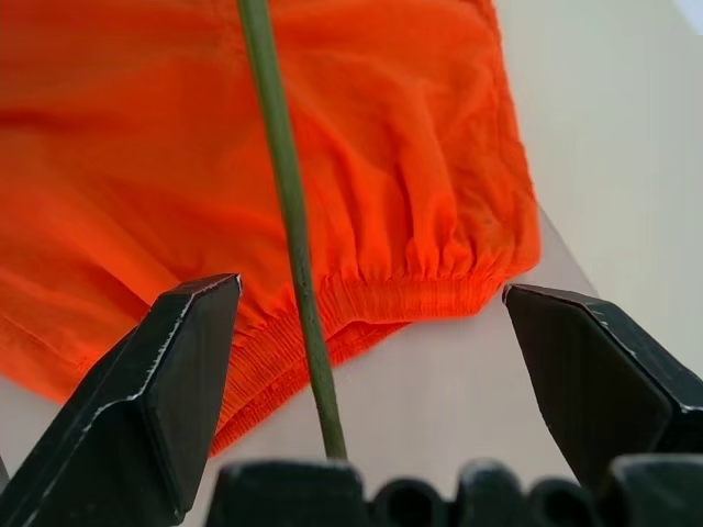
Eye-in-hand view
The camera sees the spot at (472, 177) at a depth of 30.9cm.
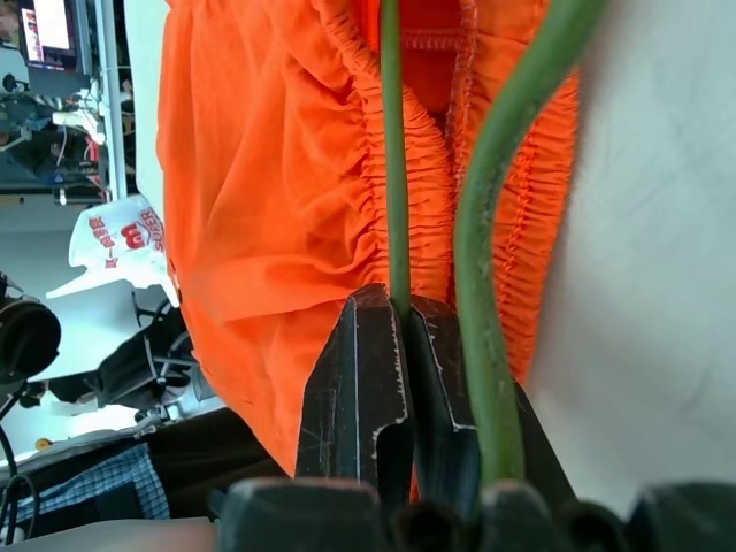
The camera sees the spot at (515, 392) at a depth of 6.3cm.
